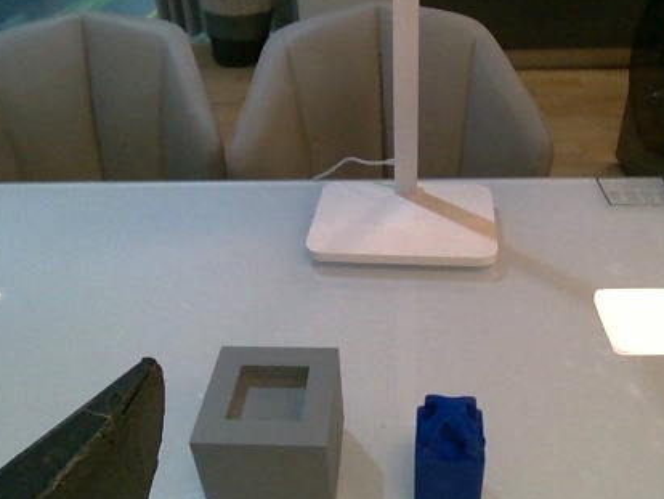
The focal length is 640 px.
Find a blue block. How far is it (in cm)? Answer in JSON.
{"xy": [449, 458], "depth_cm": 41.3}
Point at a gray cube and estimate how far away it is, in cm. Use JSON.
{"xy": [271, 432], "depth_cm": 41.4}
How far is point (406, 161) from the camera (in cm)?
76.8
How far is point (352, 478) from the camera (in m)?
0.48
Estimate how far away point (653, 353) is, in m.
0.60
